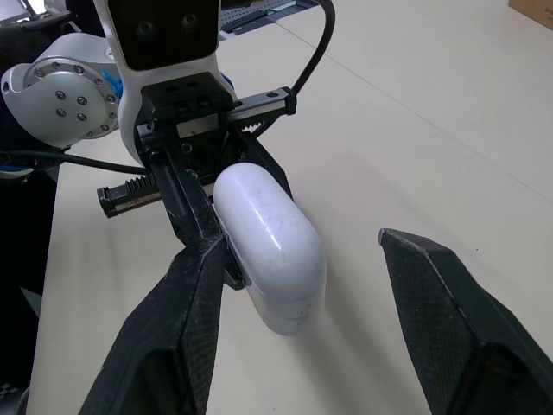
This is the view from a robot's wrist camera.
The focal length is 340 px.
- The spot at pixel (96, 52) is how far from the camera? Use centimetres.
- ~21.1 cm.
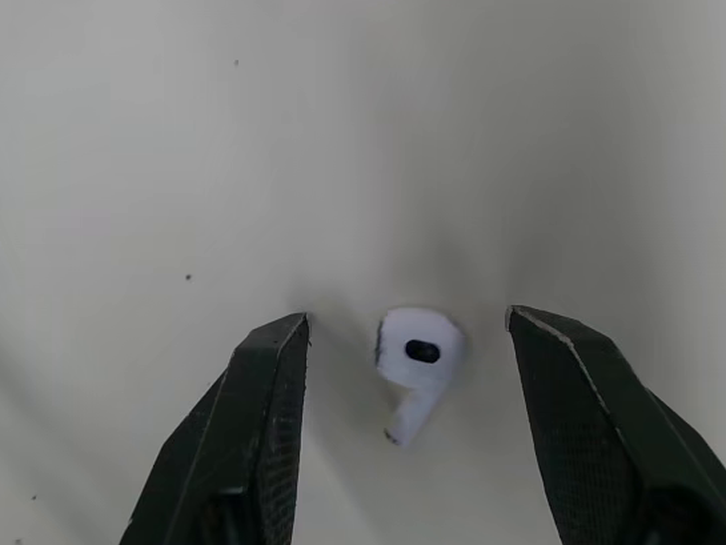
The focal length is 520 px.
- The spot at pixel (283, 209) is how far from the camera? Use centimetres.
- ~9.6 cm.
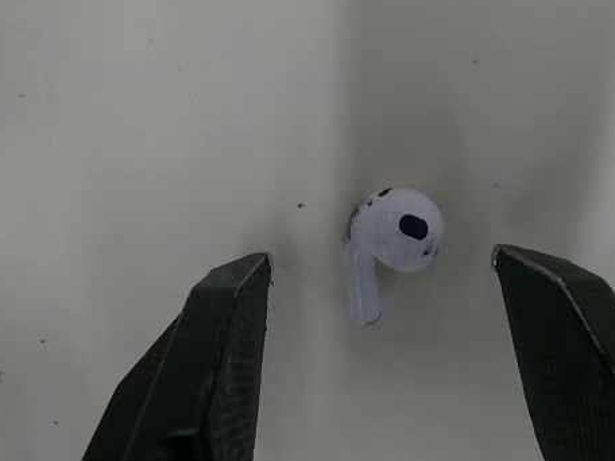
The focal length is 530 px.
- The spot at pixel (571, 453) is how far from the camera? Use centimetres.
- ~7.1 cm.
